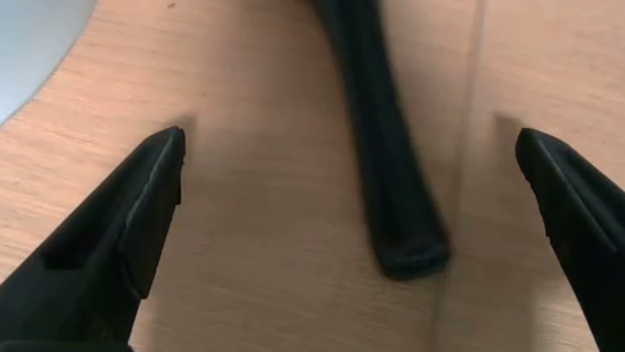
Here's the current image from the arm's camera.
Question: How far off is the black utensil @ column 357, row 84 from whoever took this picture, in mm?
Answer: 147

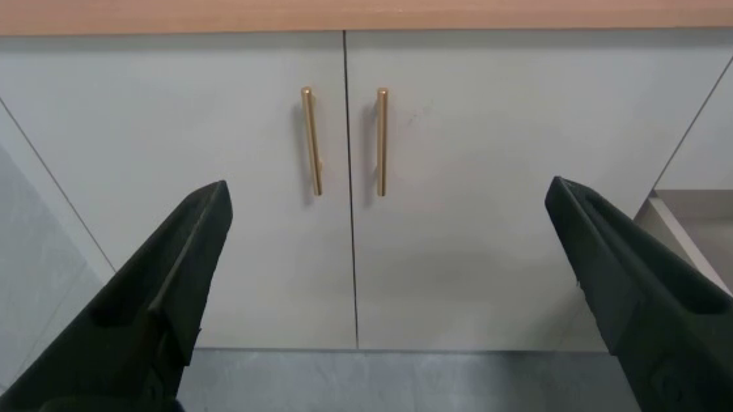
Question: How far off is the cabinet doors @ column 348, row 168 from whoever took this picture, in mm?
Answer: 554

